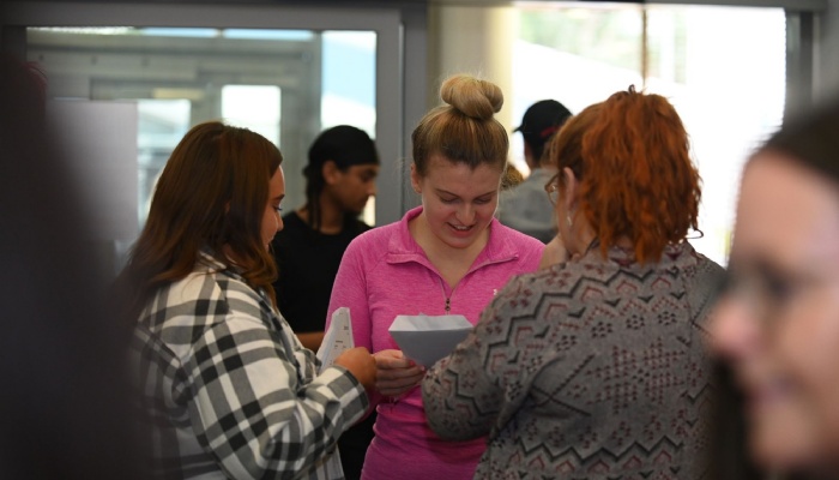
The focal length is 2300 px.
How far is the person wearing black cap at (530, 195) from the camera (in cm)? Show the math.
Edge pixels: (545, 99), (528, 235)
Actual size: about 27.8 cm
Size in the image = sqrt((545 - 528)^2 + (235 - 99)^2) = 137 px
Distance from the camera = focal length * actual size / size in the image = 2300 * 27.8 / 137 = 466.7 cm
